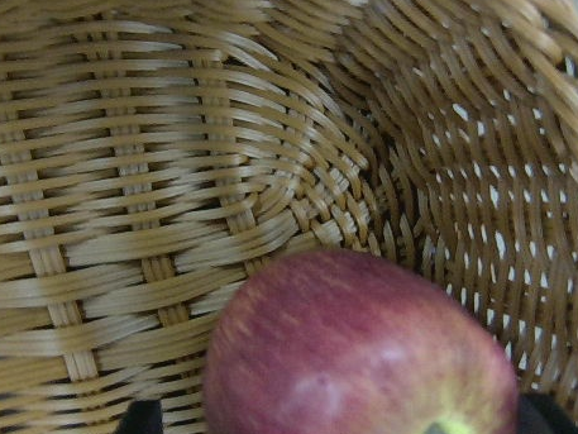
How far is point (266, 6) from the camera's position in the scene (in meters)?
0.165

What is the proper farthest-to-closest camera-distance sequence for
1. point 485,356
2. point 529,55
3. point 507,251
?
point 507,251 → point 485,356 → point 529,55

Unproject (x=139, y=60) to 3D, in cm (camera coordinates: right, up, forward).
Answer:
(-4.4, 4.6, 17.3)

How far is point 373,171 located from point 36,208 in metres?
0.106

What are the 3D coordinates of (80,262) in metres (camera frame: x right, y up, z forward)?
(-0.064, -0.014, 0.183)

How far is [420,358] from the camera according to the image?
148mm

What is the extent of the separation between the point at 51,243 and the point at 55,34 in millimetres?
61

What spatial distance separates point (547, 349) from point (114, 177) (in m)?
0.138

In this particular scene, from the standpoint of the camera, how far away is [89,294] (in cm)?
18.4

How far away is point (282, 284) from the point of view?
16.7cm

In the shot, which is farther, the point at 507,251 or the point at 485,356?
the point at 507,251

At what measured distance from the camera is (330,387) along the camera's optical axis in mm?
146

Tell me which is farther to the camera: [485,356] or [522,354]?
[522,354]

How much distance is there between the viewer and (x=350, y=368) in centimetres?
14.7

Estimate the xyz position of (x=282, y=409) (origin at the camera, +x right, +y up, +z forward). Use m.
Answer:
(-0.002, -0.048, 0.149)

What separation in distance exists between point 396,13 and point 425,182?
6.4 centimetres

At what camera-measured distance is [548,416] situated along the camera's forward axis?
0.132 m

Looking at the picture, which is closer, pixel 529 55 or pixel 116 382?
pixel 529 55

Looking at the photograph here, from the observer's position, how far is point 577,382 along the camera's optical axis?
16.5 centimetres

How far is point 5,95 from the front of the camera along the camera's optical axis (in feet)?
0.553

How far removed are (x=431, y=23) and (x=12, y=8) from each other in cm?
11.3

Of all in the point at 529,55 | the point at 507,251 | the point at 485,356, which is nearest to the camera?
the point at 529,55
